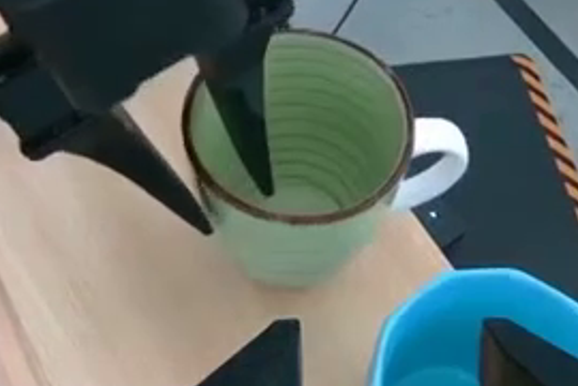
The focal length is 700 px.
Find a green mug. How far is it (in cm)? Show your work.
Position in the image: (345, 131)
Endpoints: (209, 215), (398, 78)
Size in the image = √((398 - 209)² + (215 - 78)²) = 233 px
True size ≈ 9.4 cm
Distance = focal length × true size / size in the image = 700 × 9.4 / 233 = 28.2 cm
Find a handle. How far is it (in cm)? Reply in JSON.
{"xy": [439, 138], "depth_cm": 28.1}
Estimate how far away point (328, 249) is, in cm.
28.9
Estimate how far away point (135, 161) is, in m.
0.241
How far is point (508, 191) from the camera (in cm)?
152.6
